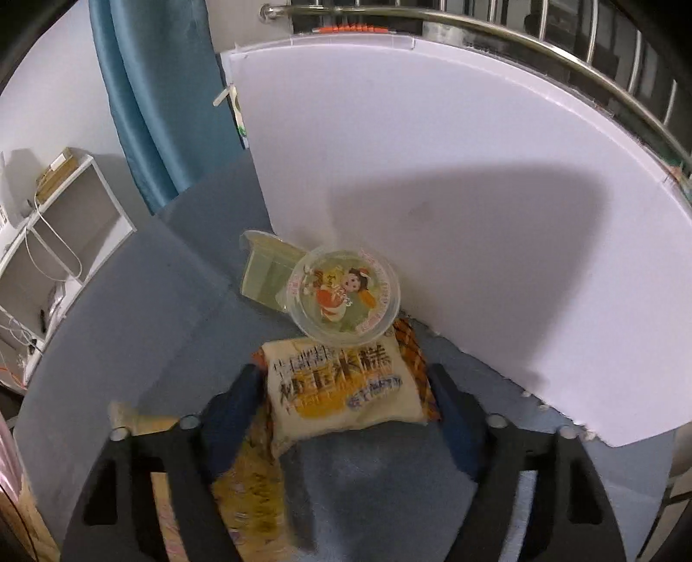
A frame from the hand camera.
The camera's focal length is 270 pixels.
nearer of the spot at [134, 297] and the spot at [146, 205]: spot at [134, 297]
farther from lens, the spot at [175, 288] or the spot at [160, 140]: spot at [160, 140]
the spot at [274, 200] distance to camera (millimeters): 138
